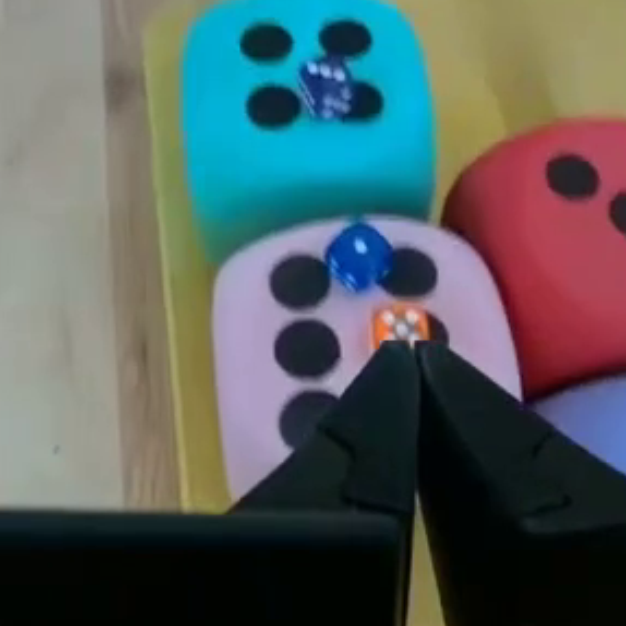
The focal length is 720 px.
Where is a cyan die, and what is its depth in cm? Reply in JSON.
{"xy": [293, 166], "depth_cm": 21.1}
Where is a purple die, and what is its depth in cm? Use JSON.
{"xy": [328, 83], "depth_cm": 20.9}
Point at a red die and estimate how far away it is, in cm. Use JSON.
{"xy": [594, 212], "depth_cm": 21.1}
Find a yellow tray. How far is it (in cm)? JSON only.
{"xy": [542, 44], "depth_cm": 34.7}
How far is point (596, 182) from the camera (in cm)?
21.6
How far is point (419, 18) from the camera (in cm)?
34.8
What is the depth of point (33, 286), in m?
0.274
